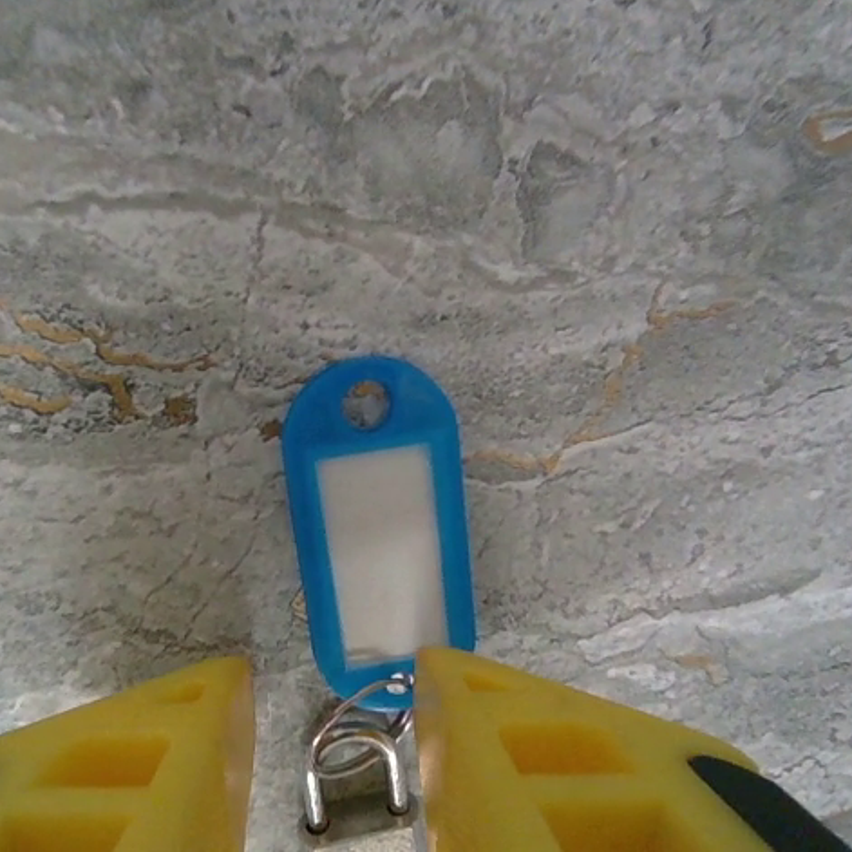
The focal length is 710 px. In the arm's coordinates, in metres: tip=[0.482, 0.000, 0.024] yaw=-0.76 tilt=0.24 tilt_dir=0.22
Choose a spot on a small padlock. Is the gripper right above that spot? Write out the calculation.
Small padlock: pixel (353, 807)
Where the gripper would land: (331, 669)
Gap right in the picture: about 0.004 m
Gap up in the picture: about -0.026 m
Picture right, in the arm's axes = (cos(yaw), sin(yaw)) = (cos(-0.76), sin(-0.76)) = (0.725, -0.689)
Picture up, in the arm's axes = (-sin(yaw), cos(yaw)) = (0.689, 0.725)
Move = gap right * picture right + gap up * picture up = 0.004 * (0.725, -0.689) + (-0.026) * (0.689, 0.725) = (-0.015, -0.022) m
Goal = tip + move = (0.482, 0.000) + (-0.015, -0.022) = (0.467, -0.022) m
Length of the move = sqrt((-0.015)^2 + (-0.022)^2) = 0.027 m
Lined up (within 0.02 m)? 0.027 >= 0.02, so no
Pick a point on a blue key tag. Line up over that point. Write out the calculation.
Blue key tag: pixel (378, 534)
Where the gripper would land: (331, 669)
Gap right in the picture: about 0.008 m
Gap up in the picture: about 0.020 m
Picture right, in the arm's axes = (cos(yaw), sin(yaw)) = (cos(-0.76), sin(-0.76)) = (0.725, -0.689)
Picture up, in the arm's axes = (-sin(yaw), cos(yaw)) = (0.689, 0.725)
Move = gap right * picture right + gap up * picture up = 0.008 * (0.725, -0.689) + 0.020 * (0.689, 0.725) = (0.020, 0.009) m
Goal = tip + move = (0.482, 0.000) + (0.020, 0.009) = (0.502, 0.009) m
Length of the move = sqrt(0.020^2 + 0.009^2) = 0.022 m
Lined up to begin with (within 0.02 m)? 0.022 >= 0.02, so no
